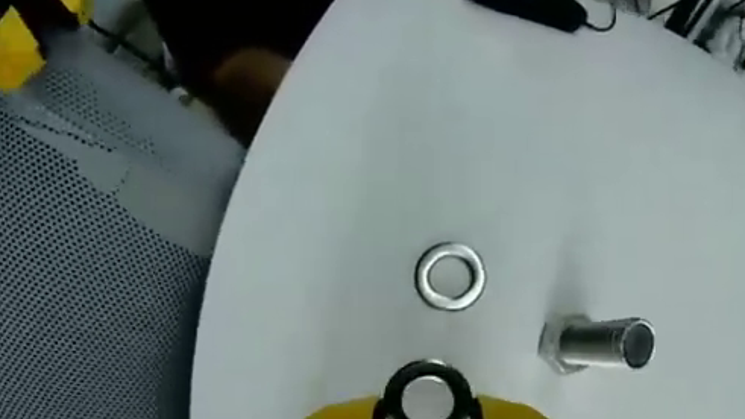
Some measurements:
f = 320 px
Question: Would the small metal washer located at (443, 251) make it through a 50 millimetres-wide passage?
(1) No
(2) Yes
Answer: (2) Yes

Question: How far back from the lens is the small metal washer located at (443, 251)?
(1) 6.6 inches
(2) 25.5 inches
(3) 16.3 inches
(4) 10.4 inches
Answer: (1) 6.6 inches

